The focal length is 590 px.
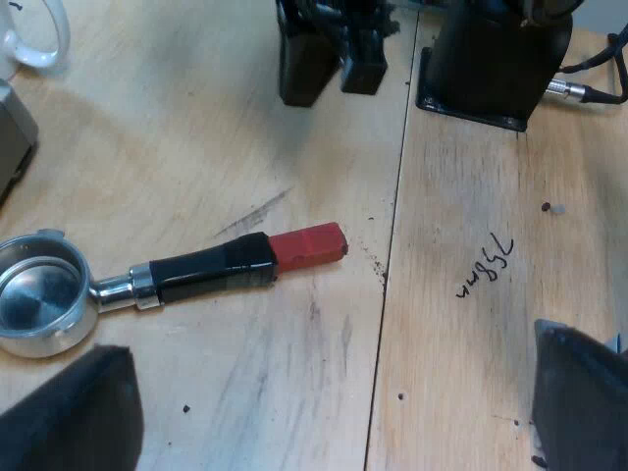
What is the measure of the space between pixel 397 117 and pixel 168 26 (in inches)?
8.09

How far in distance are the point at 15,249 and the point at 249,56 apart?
25.9 centimetres

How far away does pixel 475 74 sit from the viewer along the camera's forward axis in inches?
18.00

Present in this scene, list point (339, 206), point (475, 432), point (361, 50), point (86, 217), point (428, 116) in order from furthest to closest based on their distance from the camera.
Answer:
point (428, 116)
point (339, 206)
point (86, 217)
point (475, 432)
point (361, 50)

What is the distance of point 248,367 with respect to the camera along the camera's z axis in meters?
0.339

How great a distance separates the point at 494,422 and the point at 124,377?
27.9 centimetres

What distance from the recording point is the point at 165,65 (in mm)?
471

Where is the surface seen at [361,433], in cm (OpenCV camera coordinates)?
(2.2, 10.1, 32.8)

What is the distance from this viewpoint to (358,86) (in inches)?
12.25

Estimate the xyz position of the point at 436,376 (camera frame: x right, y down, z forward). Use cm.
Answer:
(6.8, 7.5, 35.5)

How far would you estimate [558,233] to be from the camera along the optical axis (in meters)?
0.436

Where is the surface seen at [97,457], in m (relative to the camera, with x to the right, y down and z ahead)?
(-0.038, 0.035, 0.101)

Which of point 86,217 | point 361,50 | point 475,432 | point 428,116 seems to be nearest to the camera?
point 361,50

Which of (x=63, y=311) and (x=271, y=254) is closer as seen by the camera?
(x=63, y=311)

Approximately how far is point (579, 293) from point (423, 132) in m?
0.169

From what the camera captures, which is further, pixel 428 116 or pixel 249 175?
pixel 428 116

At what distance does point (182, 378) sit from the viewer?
0.329 m

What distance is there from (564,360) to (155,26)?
47.6cm

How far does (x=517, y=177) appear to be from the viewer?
0.463 m

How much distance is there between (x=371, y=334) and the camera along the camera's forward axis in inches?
14.34

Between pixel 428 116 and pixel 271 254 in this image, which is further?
pixel 428 116

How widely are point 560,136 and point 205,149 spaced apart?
0.955 ft

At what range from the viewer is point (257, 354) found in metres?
0.344
